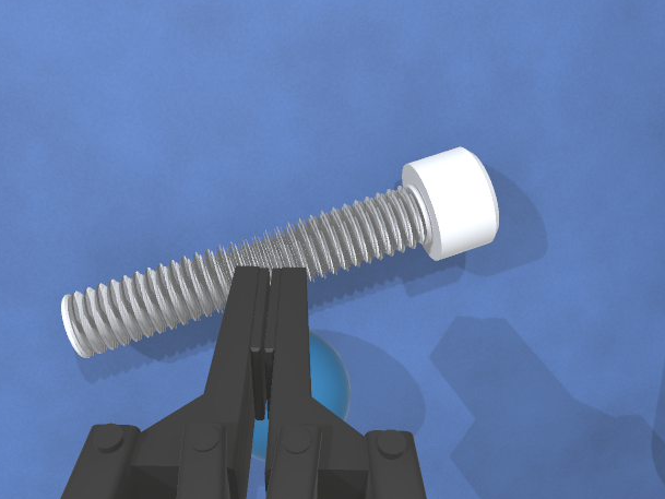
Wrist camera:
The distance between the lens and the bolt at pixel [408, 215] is 20 centimetres.
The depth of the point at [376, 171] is 22 centimetres.
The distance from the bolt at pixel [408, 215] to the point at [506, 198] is 5 centimetres.
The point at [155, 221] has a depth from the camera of 21 centimetres.
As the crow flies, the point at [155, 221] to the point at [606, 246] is 16 centimetres.
